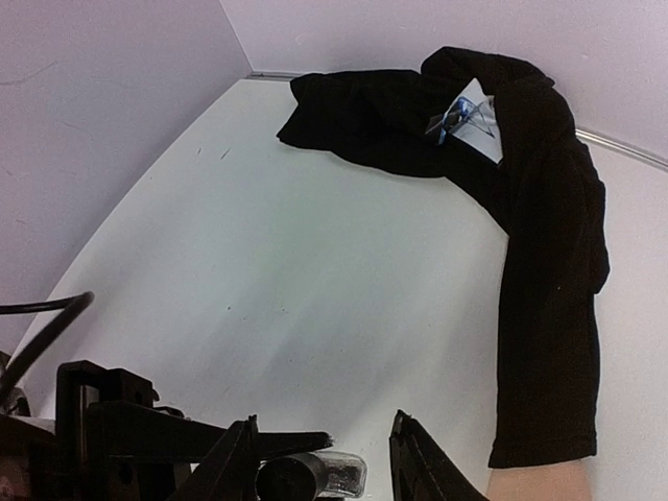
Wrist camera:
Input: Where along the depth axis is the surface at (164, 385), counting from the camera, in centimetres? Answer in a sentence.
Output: From where the picture was taken, the surface at (164, 385) is about 33.2 centimetres away.
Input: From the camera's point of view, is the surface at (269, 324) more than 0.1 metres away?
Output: Yes.
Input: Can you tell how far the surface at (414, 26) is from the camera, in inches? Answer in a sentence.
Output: The surface at (414, 26) appears at a camera distance of 16.6 inches.
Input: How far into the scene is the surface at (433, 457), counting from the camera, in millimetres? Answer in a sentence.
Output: The surface at (433, 457) appears at a camera distance of 70 millimetres.
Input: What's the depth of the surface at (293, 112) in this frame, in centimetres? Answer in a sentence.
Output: The range from the camera to the surface at (293, 112) is 50.5 centimetres.
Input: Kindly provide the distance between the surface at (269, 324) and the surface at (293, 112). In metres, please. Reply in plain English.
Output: Straight-line distance, the surface at (269, 324) to the surface at (293, 112): 0.322 metres.
